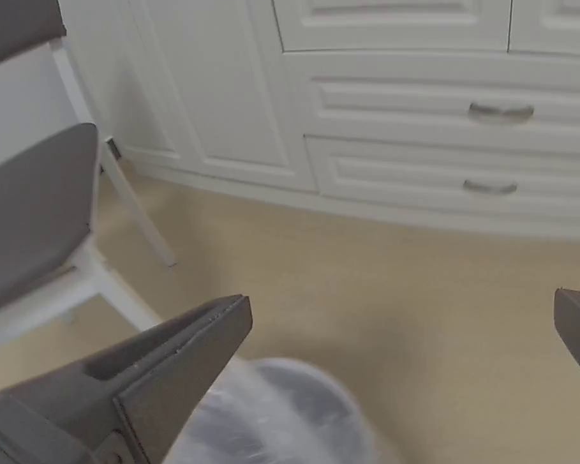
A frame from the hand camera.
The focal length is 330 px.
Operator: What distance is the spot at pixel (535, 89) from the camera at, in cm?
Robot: approx. 38.0 cm
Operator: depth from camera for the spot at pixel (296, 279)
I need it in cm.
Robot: approx. 78.6 cm
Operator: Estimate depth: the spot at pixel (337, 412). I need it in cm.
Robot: approx. 38.3 cm
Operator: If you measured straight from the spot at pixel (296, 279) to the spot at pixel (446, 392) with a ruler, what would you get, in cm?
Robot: approx. 39.3 cm
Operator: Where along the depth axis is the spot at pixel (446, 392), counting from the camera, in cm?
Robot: approx. 53.0 cm
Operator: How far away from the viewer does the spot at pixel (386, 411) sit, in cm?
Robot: approx. 54.8 cm
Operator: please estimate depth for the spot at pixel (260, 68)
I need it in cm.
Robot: approx. 61.5 cm
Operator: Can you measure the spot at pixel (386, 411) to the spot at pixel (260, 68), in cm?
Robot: approx. 66.8 cm
